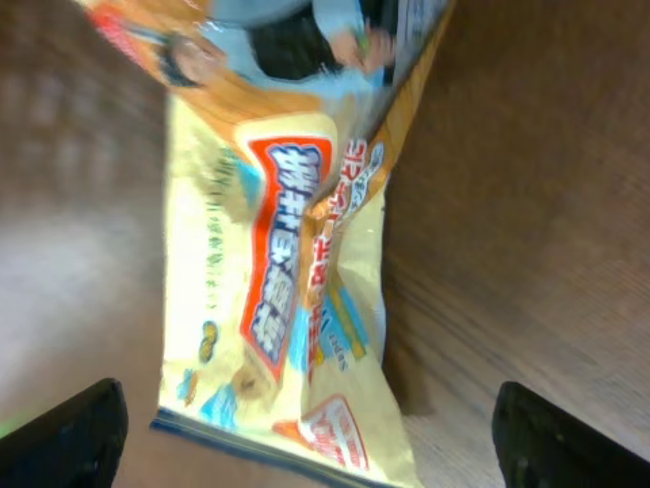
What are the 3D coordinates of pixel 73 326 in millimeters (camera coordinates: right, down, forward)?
(-147, 48, 250)

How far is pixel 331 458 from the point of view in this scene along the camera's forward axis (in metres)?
0.158

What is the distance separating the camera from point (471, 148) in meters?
0.165

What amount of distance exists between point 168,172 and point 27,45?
0.105m

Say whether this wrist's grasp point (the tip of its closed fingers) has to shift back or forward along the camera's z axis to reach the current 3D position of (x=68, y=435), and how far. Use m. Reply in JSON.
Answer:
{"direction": "back", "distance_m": 0.023}

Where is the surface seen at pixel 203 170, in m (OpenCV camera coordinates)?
(-0.053, -0.033, 0.191)

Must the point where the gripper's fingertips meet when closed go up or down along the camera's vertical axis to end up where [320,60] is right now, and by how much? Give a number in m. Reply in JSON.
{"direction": "up", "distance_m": 0.084}

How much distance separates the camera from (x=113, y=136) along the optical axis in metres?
0.214

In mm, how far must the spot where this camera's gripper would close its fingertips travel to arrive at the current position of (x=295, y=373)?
49

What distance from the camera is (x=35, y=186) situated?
0.778ft

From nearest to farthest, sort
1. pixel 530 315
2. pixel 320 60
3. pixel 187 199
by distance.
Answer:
pixel 320 60 < pixel 530 315 < pixel 187 199

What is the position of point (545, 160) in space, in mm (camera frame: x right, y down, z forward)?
(78, -30, 159)

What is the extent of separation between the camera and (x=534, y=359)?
175mm

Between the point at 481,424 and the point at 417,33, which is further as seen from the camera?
the point at 481,424

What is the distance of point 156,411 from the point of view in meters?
0.244

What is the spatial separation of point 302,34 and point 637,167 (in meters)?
0.120

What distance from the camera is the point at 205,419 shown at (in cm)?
19.2

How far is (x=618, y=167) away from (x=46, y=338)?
302 millimetres

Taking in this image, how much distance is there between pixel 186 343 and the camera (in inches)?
8.25

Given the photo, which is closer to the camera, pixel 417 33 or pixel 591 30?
pixel 417 33

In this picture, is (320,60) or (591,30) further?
(591,30)

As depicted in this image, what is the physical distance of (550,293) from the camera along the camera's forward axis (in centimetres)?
16.8

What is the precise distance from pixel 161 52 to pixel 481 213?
126 millimetres

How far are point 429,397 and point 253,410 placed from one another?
7.8cm

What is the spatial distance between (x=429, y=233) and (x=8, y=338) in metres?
0.270

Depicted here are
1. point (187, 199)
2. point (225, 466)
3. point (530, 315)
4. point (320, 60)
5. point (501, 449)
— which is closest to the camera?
point (501, 449)

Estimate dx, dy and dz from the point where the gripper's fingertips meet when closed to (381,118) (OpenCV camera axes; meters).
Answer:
(0.019, -0.067, 0.021)
